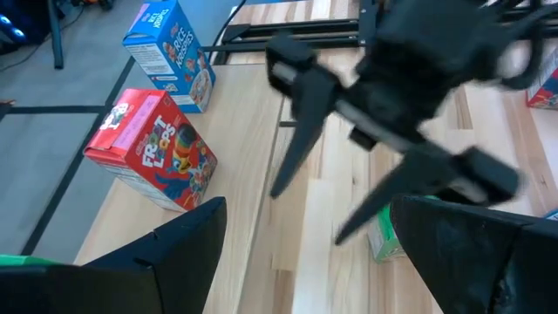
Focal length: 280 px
If the camera were level and pointing due north, would the blue cereal box near [161, 44] be toward the east or west?
A. east
B. west
Answer: B.
Which side of the blue cereal box near [161, 44] do I nudge, left or right, so it ends up closer to the middle of the image?
A. left
B. right
Answer: A.
